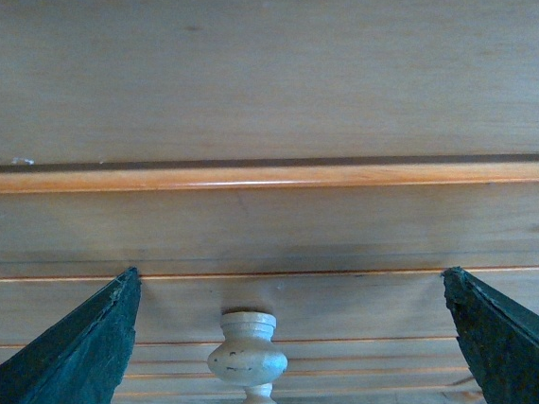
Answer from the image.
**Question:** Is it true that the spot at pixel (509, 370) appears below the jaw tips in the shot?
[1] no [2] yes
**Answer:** 2

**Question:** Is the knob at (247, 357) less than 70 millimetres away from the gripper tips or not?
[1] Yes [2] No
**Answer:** 1

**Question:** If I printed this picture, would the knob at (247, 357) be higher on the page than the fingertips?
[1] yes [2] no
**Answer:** 2

